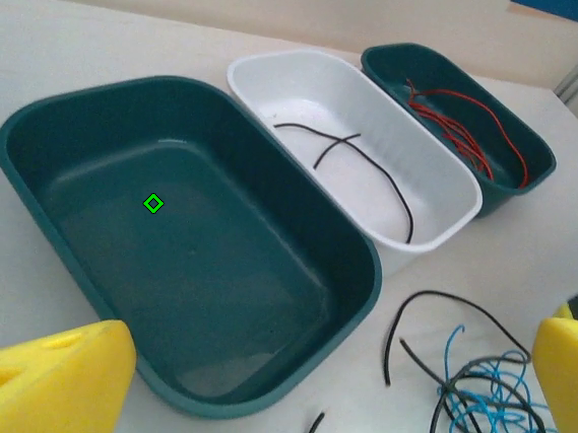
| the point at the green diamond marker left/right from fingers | 0.138 m left |
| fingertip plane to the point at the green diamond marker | 0.207 m |
